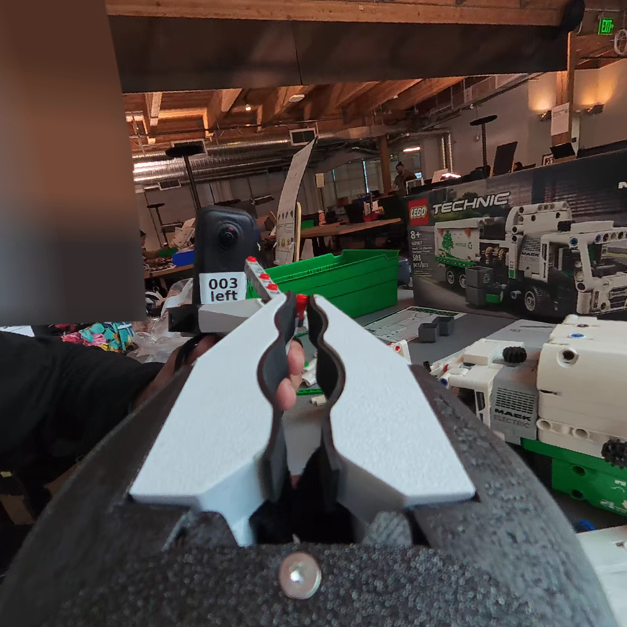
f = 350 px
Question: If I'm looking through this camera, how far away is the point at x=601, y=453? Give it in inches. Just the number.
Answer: 7.0

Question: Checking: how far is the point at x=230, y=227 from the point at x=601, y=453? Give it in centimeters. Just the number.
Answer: 27.5

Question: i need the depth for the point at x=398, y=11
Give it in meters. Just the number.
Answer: 4.420

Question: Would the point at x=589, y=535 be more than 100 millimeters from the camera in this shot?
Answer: yes

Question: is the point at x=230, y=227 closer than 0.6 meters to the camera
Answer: yes

